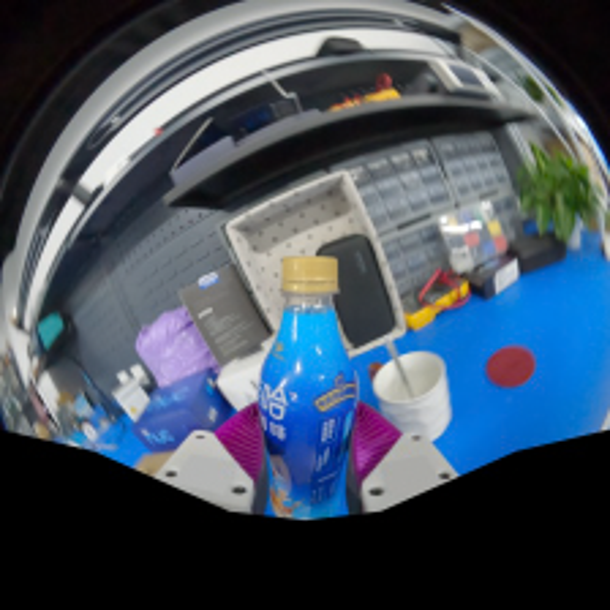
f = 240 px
1. Give me the range from the camera to the white basket at (295,230).
488 mm
2. I'd like to know which is nearer the camera: pixel (246,358) or pixel (300,477).
Pixel (300,477)
